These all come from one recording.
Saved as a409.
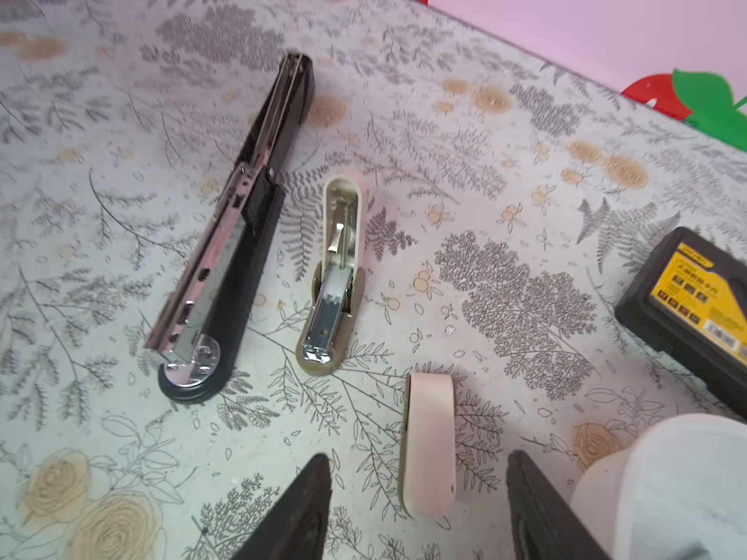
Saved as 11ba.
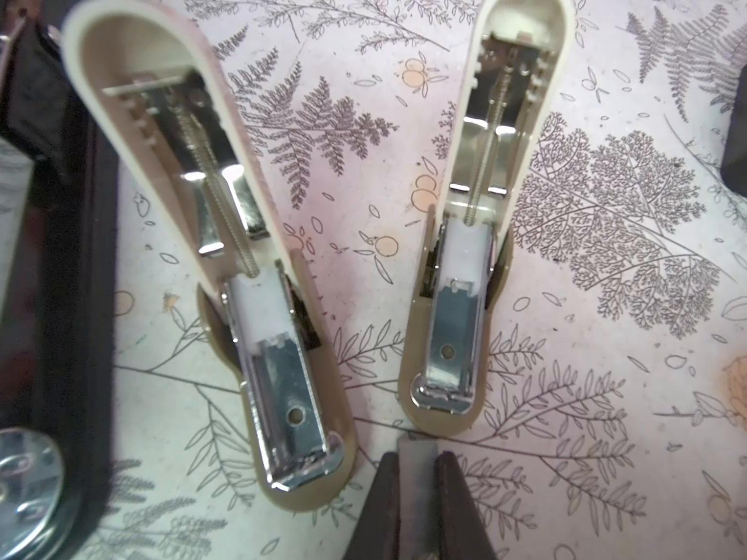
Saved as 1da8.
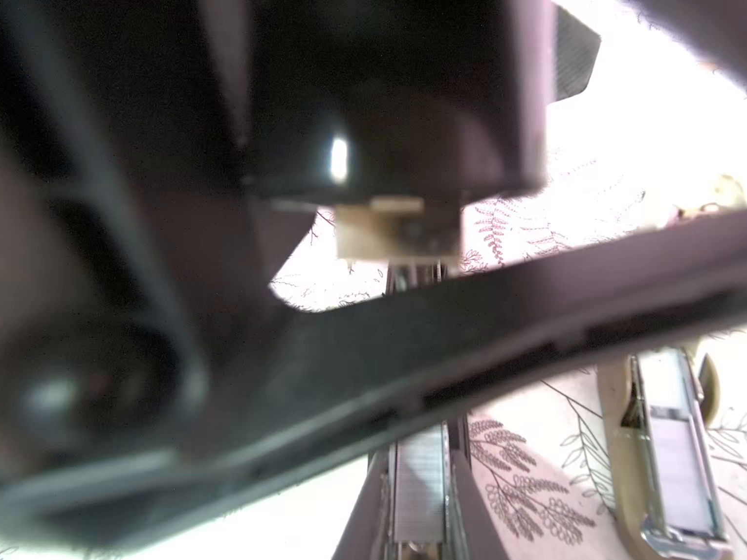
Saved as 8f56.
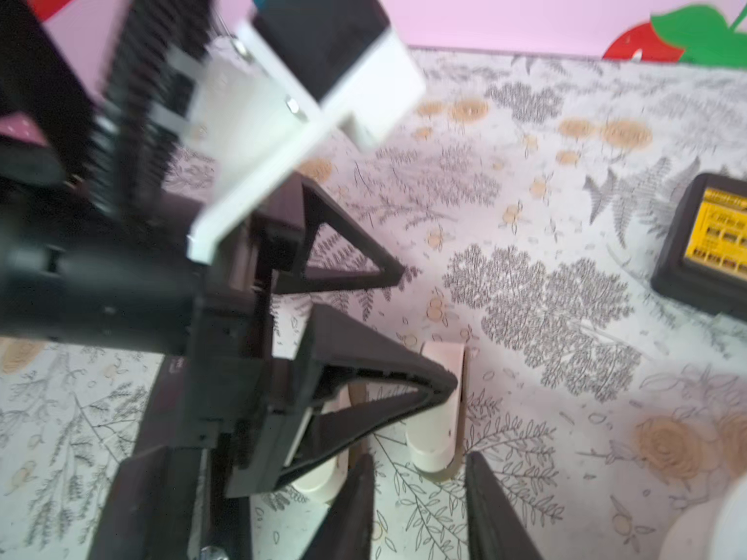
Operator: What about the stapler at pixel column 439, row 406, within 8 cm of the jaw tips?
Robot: yep
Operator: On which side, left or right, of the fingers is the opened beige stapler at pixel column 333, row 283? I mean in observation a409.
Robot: Looks like left.
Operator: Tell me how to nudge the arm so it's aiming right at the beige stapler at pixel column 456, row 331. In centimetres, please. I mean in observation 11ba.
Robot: 1.2 cm right and 3.2 cm up, then it's aligned.
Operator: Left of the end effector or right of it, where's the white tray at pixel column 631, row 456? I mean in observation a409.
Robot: Going by the photo, right.
